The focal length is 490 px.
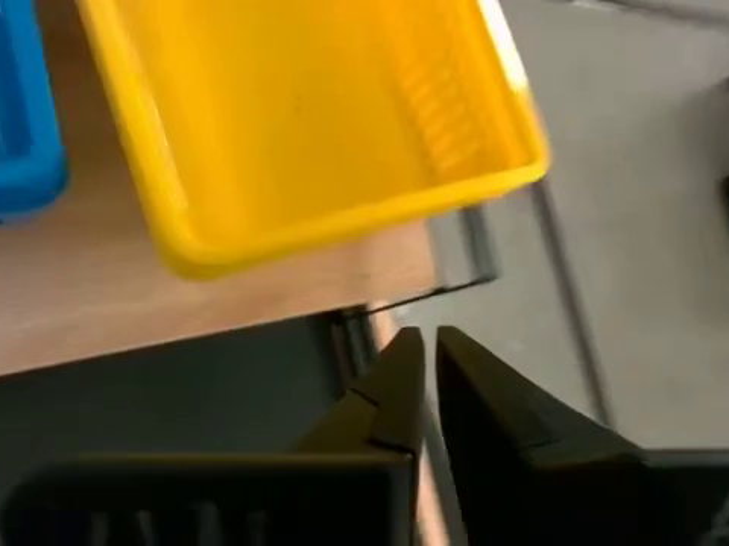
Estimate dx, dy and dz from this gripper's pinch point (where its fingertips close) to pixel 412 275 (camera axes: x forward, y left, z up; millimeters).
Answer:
(100, -4, 18)

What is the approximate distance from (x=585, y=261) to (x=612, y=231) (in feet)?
0.670

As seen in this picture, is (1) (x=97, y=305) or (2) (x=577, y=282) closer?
(1) (x=97, y=305)

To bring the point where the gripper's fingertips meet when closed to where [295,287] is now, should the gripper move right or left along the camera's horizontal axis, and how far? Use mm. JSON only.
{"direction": "left", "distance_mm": 43}

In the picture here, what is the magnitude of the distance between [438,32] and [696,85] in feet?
8.483

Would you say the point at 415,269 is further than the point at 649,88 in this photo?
No

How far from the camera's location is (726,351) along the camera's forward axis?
73.74 inches

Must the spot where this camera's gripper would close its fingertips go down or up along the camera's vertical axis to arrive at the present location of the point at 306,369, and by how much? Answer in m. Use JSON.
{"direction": "down", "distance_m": 0.046}

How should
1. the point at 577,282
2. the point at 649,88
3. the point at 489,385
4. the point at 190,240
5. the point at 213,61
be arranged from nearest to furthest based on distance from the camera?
the point at 489,385
the point at 190,240
the point at 213,61
the point at 577,282
the point at 649,88

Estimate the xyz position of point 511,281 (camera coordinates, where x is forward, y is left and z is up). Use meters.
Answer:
(1.503, -0.456, -0.026)

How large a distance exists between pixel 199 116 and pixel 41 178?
86 mm

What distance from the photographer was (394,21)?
0.206 metres

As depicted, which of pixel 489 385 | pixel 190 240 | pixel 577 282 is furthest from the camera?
pixel 577 282

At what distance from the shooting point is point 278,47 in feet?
0.647

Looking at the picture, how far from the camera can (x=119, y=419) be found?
28.6 centimetres

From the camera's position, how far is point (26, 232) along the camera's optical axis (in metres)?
0.155

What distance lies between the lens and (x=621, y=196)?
5.908ft

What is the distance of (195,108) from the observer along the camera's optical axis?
0.589ft

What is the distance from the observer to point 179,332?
6.62 inches

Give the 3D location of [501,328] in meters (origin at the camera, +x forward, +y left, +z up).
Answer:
(1.452, -0.412, -0.166)

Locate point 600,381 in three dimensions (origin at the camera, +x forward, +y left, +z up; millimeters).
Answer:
(1569, -777, -357)

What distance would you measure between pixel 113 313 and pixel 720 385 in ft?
7.378

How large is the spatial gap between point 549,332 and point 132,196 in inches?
59.88

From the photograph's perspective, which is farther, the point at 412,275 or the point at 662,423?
the point at 662,423

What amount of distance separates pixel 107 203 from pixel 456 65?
0.433 ft

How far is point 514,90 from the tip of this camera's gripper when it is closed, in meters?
0.109

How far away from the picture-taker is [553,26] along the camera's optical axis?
1.808 metres
